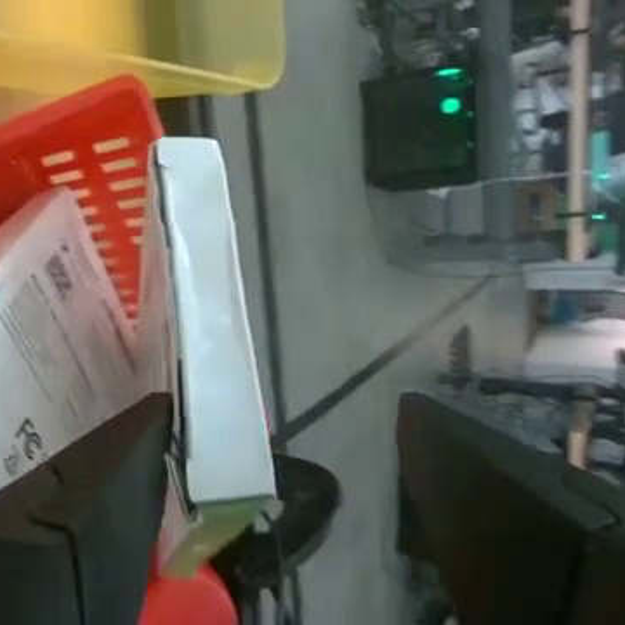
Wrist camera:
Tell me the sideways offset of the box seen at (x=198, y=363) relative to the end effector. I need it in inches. 0.7 inches to the left, more or less.
